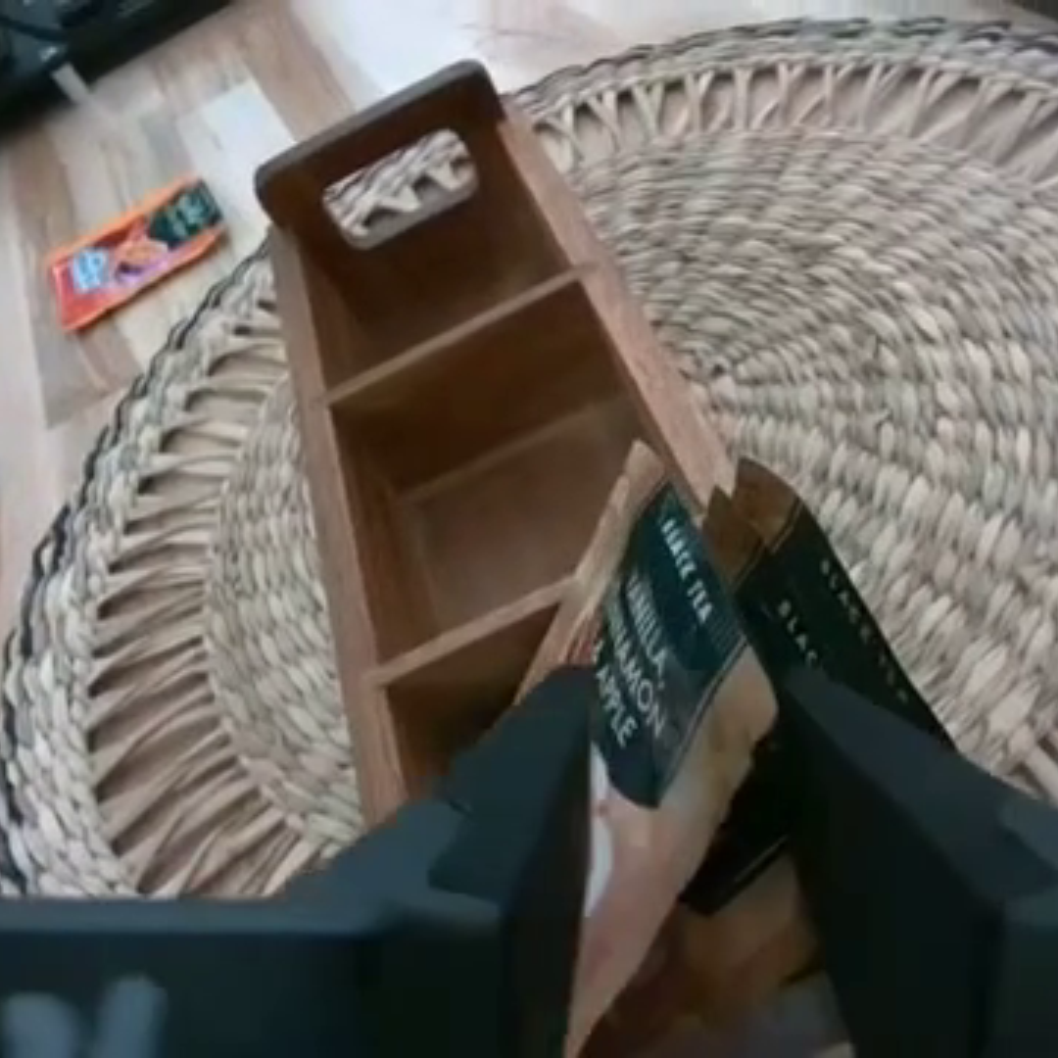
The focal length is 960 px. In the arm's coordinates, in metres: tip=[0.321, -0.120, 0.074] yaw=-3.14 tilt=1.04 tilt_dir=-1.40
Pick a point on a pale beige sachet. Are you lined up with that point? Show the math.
Pale beige sachet: pixel (650, 692)
Going straight down, the gripper lands at: (684, 697)
Error right in the image: about -0.003 m
Error up in the image: about -0.002 m
Image right, in the arm's axes = (cos(yaw), sin(yaw)) = (cos(-3.14), sin(-3.14)) = (-1.000, -0.002)
Image up, in the arm's axes = (-sin(yaw), cos(yaw)) = (0.002, -1.000)
Move = error right * image right + error up * image up = -0.003 * (-1.000, -0.002) + (-0.002) * (0.002, -1.000) = (0.003, 0.002) m
Goal = tip + move = (0.321, -0.120) + (0.003, 0.002) = (0.324, -0.118) m
Length of the move = sqrt(0.003^2 + 0.002^2) = 0.004 m
Lined up (within 0.02 m)? 0.004 < 0.02, so yes
